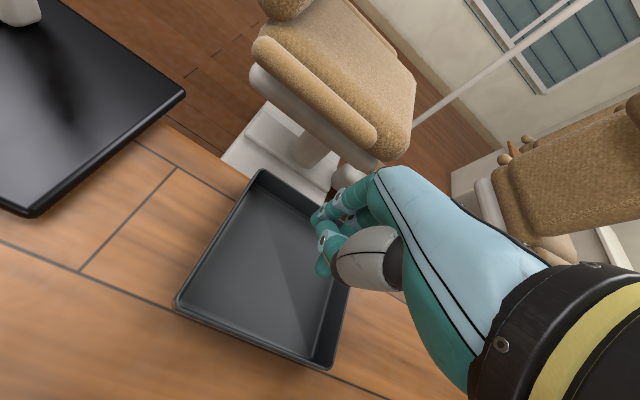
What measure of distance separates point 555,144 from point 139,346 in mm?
1986

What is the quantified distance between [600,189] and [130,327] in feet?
6.009

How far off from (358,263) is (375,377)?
1.072ft

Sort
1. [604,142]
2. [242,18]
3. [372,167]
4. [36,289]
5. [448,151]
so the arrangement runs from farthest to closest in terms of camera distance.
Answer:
[448,151]
[242,18]
[604,142]
[372,167]
[36,289]

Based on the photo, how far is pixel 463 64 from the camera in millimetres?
3483

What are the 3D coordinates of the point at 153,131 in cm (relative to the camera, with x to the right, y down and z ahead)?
(-20.5, -8.4, 29.7)

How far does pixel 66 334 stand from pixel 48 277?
0.050 metres

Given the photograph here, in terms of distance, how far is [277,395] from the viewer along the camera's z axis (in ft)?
0.867

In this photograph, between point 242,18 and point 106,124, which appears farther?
point 242,18

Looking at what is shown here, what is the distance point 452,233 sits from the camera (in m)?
0.079

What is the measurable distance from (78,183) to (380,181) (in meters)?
0.282

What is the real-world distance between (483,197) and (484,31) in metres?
2.772

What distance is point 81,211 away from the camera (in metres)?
0.232

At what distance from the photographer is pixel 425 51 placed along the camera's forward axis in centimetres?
349.8

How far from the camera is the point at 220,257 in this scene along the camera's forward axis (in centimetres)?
28.1

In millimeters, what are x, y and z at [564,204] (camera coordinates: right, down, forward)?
(1296, 24, 1278)

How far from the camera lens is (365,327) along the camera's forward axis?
359 mm

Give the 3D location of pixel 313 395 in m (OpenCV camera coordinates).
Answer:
(-0.008, 0.231, 0.284)

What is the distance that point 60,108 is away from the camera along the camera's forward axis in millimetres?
238

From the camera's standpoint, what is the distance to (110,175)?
0.255 metres

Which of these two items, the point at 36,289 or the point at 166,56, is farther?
the point at 166,56

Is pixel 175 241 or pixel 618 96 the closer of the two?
pixel 175 241

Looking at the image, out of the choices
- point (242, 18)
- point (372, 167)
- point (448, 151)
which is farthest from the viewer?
point (448, 151)
